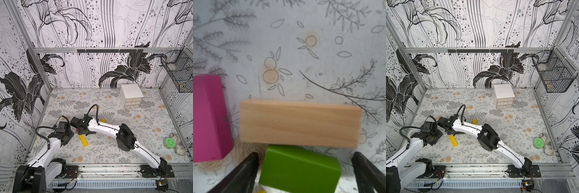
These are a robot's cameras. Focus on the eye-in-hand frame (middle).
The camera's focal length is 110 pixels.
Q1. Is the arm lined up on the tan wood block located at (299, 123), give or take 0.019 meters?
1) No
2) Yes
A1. 1

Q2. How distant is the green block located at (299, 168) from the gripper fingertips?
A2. 1.5 centimeters

